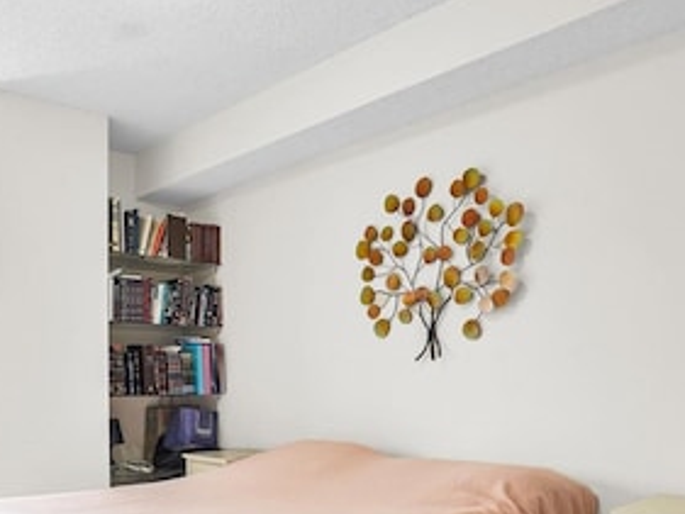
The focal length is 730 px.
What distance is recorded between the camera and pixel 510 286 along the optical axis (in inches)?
119

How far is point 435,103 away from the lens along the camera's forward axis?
325 centimetres

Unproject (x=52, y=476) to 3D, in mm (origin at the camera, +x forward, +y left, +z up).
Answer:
(3326, 1410, -1062)

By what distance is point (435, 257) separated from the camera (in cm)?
324

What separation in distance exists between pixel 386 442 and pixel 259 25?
1.87 meters

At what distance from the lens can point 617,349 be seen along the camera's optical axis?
2.72 metres

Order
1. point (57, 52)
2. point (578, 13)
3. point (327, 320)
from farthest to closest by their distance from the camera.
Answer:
point (327, 320), point (57, 52), point (578, 13)

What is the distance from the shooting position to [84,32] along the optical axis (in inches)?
117

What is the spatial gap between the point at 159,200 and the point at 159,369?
1054 millimetres

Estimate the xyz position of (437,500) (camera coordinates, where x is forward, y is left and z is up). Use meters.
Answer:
(2.48, -0.32, -0.84)

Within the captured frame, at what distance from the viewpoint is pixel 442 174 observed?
3.32m

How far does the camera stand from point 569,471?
109 inches

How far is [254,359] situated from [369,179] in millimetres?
1209

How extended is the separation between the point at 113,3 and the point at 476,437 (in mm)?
2205

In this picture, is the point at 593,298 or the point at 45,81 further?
the point at 45,81

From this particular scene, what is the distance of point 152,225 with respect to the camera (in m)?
4.13

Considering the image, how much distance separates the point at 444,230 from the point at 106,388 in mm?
1845

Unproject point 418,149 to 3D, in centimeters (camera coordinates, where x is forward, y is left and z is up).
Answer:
(342, -32, 46)

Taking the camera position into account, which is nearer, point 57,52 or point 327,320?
point 57,52

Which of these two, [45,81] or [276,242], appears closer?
[45,81]

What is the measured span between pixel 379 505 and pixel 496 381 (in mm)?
788

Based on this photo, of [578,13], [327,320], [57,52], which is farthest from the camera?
[327,320]

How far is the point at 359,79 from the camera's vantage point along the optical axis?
3.23 metres
